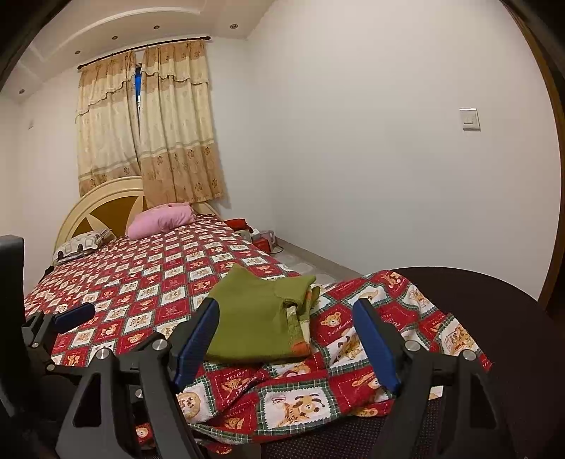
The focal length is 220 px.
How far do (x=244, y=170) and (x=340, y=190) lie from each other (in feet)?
3.980

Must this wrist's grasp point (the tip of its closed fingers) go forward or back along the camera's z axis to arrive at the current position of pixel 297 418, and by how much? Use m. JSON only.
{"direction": "forward", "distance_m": 0.061}

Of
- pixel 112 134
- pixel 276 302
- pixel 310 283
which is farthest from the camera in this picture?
pixel 112 134

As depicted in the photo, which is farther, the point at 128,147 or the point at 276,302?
the point at 128,147

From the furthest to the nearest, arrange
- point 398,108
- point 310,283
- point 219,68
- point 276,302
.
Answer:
point 219,68 > point 398,108 > point 310,283 > point 276,302

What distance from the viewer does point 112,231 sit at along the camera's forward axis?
5.262 feet

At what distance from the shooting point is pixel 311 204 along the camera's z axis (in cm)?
173.7

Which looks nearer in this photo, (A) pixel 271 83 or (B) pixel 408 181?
(B) pixel 408 181

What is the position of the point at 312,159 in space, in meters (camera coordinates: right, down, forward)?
(0.208, -0.626, 1.542)

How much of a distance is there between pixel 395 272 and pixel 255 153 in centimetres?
211.4

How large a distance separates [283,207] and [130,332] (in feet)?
6.296

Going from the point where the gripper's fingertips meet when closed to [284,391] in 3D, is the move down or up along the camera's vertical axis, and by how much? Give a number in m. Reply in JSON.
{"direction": "down", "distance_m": 0.154}

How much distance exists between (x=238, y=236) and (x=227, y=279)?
27.88 inches

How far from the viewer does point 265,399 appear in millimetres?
221

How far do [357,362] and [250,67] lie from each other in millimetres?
2663

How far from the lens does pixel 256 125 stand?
2.086m

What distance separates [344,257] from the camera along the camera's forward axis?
5.205ft

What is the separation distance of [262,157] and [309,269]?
127.1 cm

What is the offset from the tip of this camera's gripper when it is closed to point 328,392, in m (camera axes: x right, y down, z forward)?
(0.055, 0.155, 0.098)

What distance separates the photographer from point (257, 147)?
2.213m

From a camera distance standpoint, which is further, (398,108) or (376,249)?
(376,249)

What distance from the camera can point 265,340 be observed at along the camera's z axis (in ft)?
0.973

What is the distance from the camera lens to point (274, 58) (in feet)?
4.677

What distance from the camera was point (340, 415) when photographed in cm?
17.4

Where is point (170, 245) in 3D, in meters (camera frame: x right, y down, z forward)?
(-0.618, 0.015, 1.055)

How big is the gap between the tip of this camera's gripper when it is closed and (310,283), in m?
0.296

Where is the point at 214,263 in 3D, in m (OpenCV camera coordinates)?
(-0.251, 0.071, 0.745)
